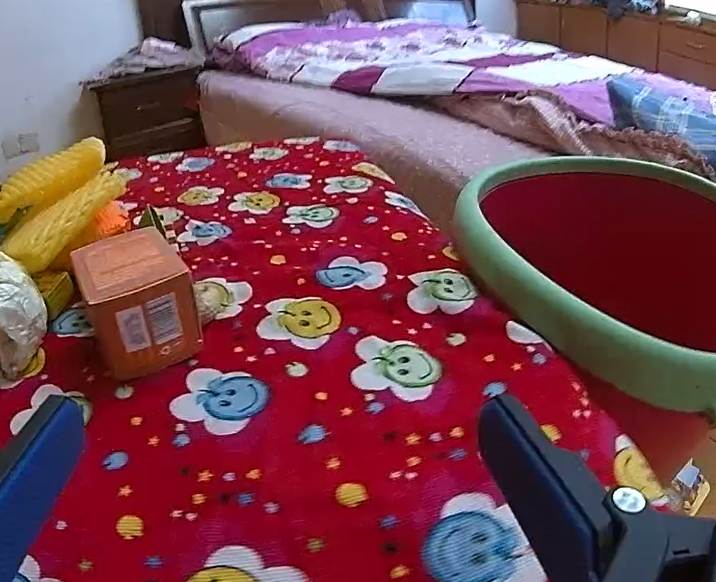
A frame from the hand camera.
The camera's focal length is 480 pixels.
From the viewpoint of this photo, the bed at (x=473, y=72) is 96 cm away.
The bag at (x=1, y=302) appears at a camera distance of 17 cm.
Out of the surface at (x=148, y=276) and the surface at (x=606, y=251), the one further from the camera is the surface at (x=606, y=251).
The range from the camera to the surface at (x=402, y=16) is 235 cm.
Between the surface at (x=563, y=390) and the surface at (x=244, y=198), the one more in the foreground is the surface at (x=563, y=390).
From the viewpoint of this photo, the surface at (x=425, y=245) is 28 cm away.
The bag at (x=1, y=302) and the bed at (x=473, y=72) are 102 cm apart.
